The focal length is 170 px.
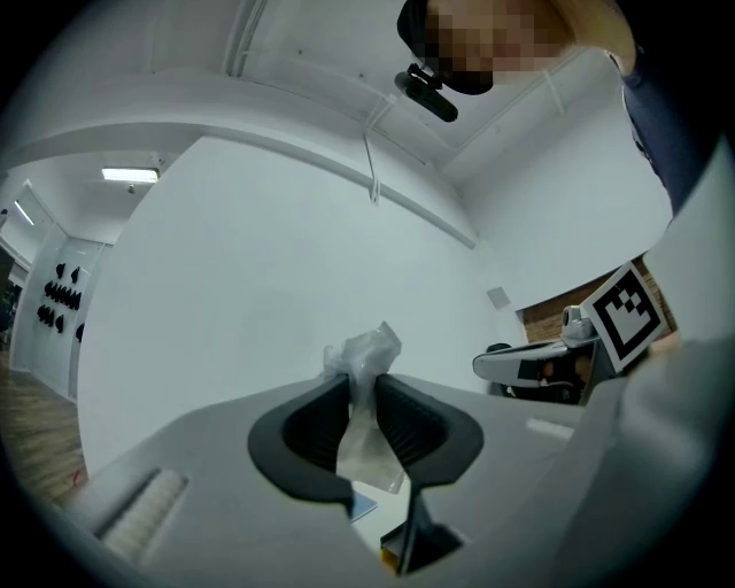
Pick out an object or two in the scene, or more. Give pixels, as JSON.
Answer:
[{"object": "thin plastic wrap", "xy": [365, 348]}]

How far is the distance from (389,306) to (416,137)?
1964 millimetres

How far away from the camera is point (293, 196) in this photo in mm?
628

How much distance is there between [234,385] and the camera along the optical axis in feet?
1.08

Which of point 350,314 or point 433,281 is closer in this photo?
point 350,314

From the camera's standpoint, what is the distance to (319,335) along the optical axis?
0.50 metres

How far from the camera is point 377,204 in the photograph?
36.62 inches

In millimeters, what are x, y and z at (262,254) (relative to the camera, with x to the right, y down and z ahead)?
(-320, -117, 484)

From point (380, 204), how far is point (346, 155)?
1.353 ft

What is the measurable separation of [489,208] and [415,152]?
41.63 inches

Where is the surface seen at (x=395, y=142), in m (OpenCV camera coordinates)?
(0.326, -1.626, 1.527)

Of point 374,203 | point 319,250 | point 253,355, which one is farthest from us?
point 374,203

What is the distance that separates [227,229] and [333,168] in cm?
65.7

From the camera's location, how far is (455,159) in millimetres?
1630

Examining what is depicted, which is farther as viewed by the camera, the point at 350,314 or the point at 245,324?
the point at 350,314

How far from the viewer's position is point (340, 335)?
0.54 m

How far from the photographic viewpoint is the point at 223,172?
1.576 ft

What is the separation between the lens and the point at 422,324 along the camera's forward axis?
0.77 meters
